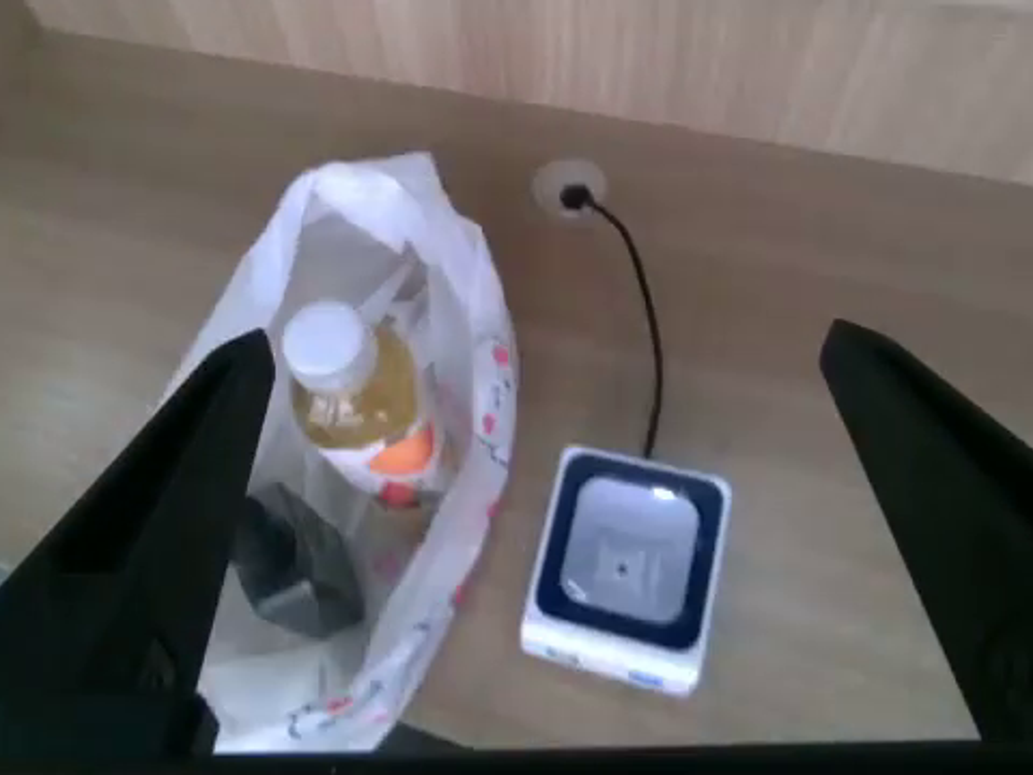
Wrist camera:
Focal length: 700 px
How much jaw opening does the bottle located at (358, 397) require? Answer: 2.3 in
Work out how far the bag located at (369, 244) is from the camera's viewpoint. Answer: 18.6 in
How far back from the lens is the bottle located at (358, 397)? Answer: 12.1 in
Kindly provide the distance between the bag located at (369, 244) and the bottle located at (358, 397). Answer: 7.7 in
